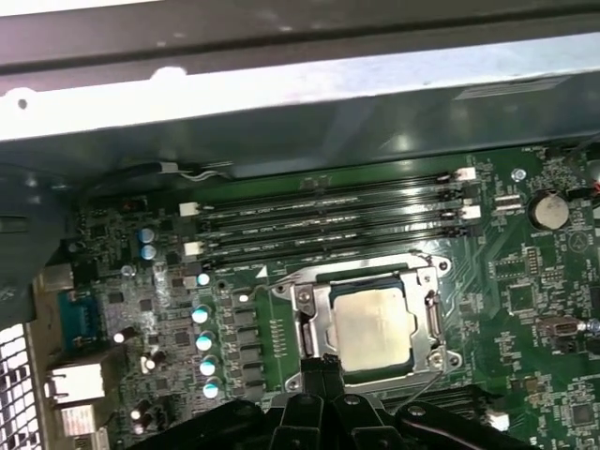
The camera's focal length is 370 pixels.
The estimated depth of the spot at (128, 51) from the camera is 57 millimeters.
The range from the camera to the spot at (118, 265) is 205 millimeters.
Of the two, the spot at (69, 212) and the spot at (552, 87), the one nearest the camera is the spot at (552, 87).
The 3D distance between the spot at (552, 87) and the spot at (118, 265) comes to 209 millimeters.
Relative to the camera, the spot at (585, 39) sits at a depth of 63 millimeters.
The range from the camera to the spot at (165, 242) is 206 millimeters.
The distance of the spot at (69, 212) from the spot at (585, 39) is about 185 millimeters.
